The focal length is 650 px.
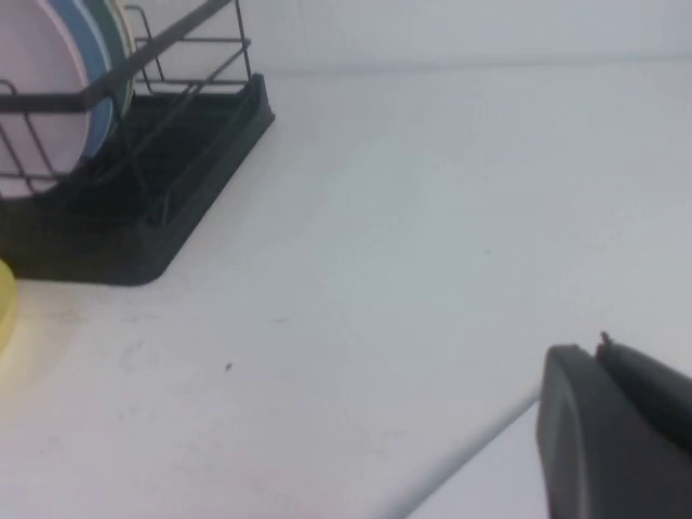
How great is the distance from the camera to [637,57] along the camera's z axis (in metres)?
0.683

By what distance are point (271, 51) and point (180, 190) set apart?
1.081 ft

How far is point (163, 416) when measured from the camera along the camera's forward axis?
31.9 cm

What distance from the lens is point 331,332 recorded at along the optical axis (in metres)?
0.363

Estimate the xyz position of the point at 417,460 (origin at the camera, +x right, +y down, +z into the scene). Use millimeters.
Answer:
(35, 85, 286)

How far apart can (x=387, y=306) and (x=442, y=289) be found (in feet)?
0.119

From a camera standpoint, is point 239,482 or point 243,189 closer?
point 239,482

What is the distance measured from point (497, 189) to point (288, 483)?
11.34 inches

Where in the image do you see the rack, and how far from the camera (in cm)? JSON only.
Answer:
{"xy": [142, 207], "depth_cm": 43.0}

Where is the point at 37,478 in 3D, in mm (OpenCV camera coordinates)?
(-134, 95, 294)

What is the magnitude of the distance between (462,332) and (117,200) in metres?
0.243

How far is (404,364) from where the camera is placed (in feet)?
1.103

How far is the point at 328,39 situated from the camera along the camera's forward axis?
71.8 centimetres

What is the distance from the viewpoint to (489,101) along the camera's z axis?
0.628m

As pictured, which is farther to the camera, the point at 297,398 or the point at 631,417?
the point at 297,398

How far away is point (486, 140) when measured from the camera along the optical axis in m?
0.558

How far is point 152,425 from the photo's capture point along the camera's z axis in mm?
315

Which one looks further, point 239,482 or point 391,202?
point 391,202
